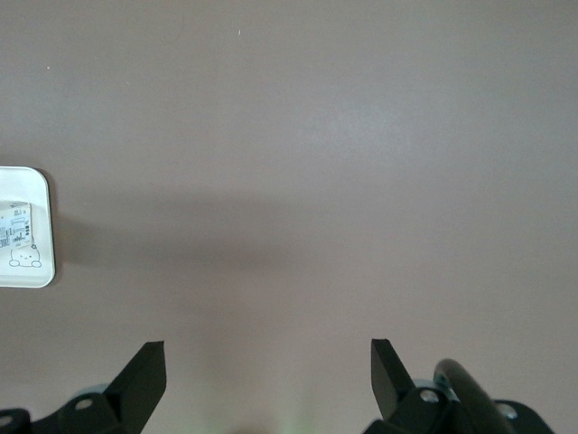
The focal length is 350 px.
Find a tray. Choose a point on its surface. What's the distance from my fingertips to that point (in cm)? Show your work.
Where the fingertips would meet: pixel (268, 345), depth ≈ 16.4 cm
Tray: pixel (42, 194), depth ≈ 60.4 cm
Ahead = object depth − fingertip depth = 60.4 − 16.4 = 44.0 cm
Right of the fingertips ≈ -42.2 cm
Down from the fingertips ≈ -10.1 cm
Total distance = √(ahead² + right² + down²) = √(44.0² + (-42.2)² + (-10.1)²) = 61.8 cm
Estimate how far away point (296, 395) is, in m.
0.666
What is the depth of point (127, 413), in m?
0.116
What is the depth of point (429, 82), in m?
0.555
